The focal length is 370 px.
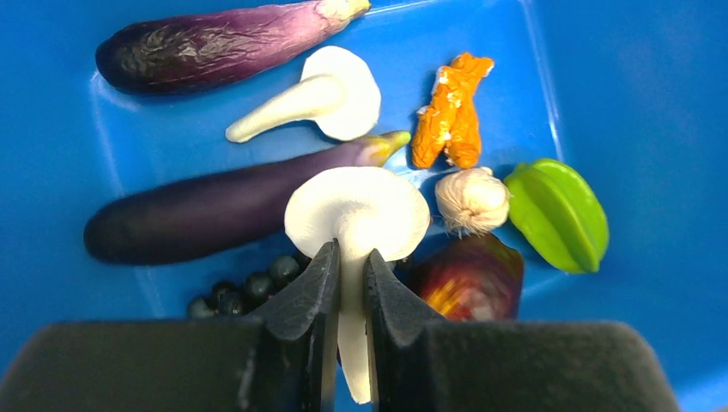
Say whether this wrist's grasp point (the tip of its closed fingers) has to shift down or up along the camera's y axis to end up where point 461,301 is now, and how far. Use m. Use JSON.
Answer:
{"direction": "down", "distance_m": 0.034}

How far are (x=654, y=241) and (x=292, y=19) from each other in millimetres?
281

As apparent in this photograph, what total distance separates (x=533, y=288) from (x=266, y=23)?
0.272m

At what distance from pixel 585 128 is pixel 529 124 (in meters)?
0.040

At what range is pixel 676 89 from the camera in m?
0.218

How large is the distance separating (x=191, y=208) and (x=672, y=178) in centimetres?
29.4

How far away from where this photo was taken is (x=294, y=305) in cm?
8.7

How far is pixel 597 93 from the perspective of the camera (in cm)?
26.0

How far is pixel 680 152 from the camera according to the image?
225 mm

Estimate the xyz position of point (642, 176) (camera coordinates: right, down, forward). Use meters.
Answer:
(0.193, -0.022, 0.248)

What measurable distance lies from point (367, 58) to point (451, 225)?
13.3cm

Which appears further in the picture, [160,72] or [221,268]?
[221,268]

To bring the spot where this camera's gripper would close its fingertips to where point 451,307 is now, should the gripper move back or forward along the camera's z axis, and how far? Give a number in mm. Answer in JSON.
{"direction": "forward", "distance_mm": 63}

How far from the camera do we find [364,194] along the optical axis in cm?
14.7

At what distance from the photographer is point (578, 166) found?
0.948 ft

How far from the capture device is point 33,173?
0.178 meters

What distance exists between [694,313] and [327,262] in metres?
0.247

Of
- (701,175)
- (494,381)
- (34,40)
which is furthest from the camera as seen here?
(701,175)

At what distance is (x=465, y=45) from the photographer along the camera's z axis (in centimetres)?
28.0

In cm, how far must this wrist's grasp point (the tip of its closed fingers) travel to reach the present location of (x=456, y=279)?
9.3

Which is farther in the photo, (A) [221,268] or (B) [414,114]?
(B) [414,114]

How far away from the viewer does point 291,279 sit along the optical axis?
226 mm

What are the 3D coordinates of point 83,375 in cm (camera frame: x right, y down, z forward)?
(-2.3, 1.4, 3.1)

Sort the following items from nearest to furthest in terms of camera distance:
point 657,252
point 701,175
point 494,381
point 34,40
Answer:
point 494,381, point 34,40, point 701,175, point 657,252

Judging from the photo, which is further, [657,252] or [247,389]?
[657,252]

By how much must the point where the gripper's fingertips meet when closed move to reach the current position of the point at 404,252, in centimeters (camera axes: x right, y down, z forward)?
(2.1, -0.1, 0.2)

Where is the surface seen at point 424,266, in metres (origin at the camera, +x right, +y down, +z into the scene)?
(0.042, 0.036, 0.235)
